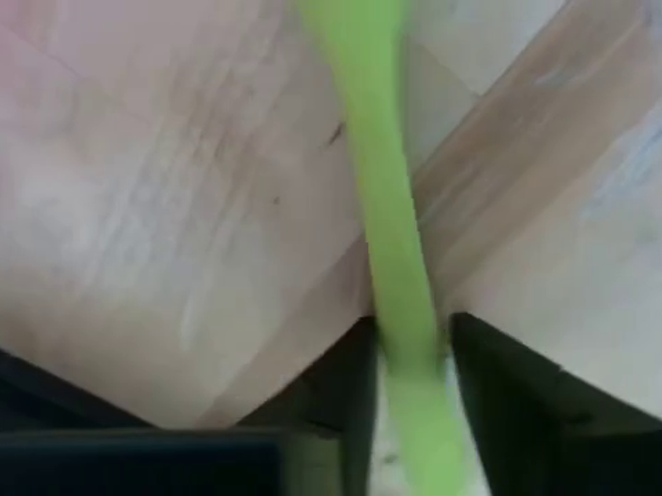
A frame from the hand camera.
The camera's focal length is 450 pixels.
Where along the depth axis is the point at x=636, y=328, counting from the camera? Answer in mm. 96 millimeters.
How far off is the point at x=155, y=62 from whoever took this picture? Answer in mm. 79 millimeters.
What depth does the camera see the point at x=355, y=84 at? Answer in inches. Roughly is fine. 3 inches.
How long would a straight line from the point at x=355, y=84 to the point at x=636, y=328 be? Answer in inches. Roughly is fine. 3 inches.
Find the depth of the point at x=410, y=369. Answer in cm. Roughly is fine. 10 centimeters.
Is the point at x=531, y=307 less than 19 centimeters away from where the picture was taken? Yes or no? Yes.
